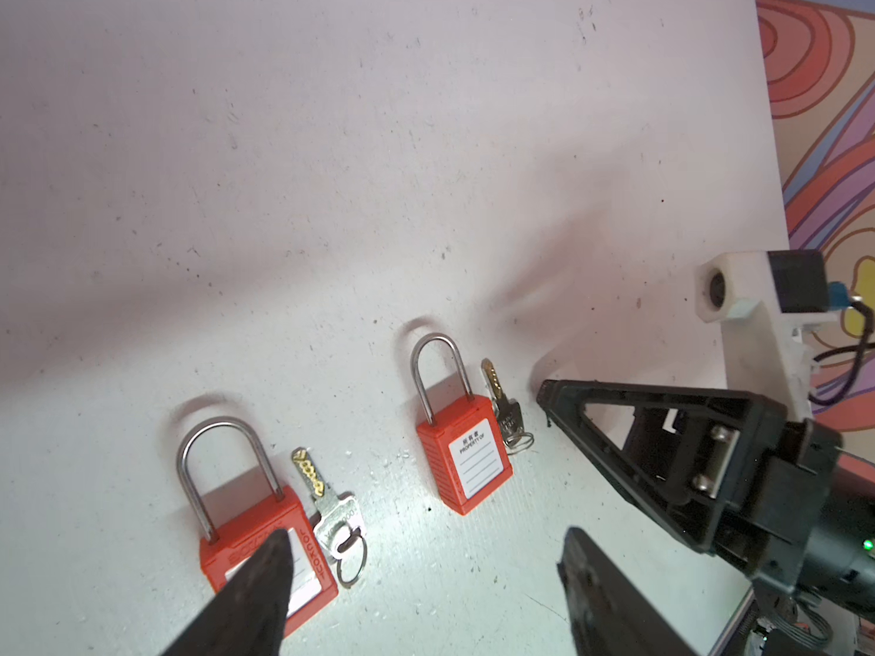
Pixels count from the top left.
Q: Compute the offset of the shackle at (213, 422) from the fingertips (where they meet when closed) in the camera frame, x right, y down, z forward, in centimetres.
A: (-8.1, -1.7, 5.8)
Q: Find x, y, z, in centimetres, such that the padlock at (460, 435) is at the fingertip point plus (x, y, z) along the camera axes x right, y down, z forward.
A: (1.8, -0.1, 10.7)
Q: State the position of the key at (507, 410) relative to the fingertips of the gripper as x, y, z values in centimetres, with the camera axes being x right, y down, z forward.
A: (5.1, -0.4, 14.9)
